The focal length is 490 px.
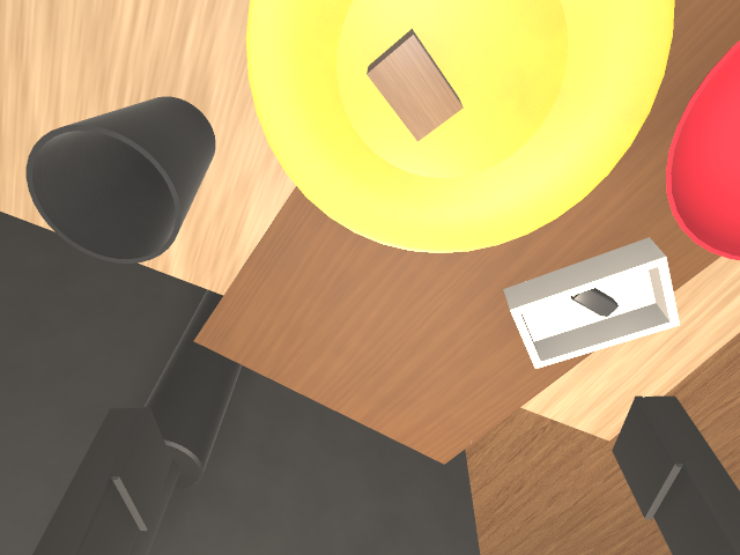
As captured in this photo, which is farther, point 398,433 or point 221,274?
point 398,433

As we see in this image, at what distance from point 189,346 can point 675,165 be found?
552mm

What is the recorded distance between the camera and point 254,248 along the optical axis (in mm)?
397

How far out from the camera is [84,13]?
0.306m

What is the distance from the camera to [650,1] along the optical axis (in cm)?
27.4

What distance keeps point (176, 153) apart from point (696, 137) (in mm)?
326

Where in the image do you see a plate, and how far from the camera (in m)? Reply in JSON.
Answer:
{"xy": [511, 130], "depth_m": 0.330}

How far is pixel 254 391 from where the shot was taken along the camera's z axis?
0.699 m

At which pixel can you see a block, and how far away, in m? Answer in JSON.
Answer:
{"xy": [414, 86], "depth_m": 0.293}

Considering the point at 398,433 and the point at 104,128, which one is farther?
the point at 398,433

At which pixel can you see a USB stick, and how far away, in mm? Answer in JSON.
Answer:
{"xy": [597, 302], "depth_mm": 397}

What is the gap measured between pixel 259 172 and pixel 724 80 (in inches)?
12.09

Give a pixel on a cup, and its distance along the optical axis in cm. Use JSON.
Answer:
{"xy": [119, 182], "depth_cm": 32.3}

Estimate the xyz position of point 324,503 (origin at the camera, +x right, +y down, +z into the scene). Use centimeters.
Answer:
(-5.7, 28.3, 61.4)

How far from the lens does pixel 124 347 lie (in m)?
0.660

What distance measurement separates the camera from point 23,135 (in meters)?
0.352

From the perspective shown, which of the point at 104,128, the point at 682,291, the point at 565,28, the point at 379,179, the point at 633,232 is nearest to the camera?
the point at 104,128

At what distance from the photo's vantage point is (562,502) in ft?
6.273

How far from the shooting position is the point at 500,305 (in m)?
0.417

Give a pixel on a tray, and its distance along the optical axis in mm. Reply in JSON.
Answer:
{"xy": [583, 325], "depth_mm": 421}

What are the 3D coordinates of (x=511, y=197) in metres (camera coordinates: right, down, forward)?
(0.100, -0.057, 0.348)

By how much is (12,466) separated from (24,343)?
6.46 inches
